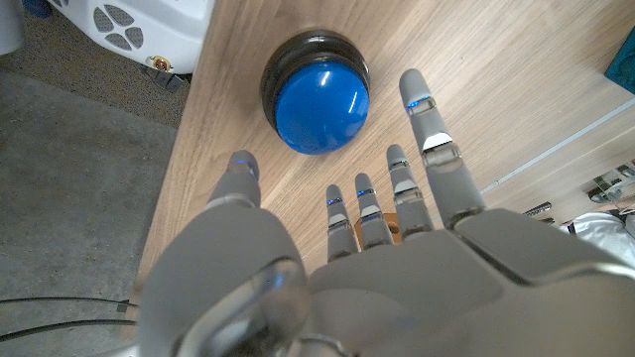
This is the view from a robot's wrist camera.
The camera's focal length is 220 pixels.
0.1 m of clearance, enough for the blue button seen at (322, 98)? Yes.
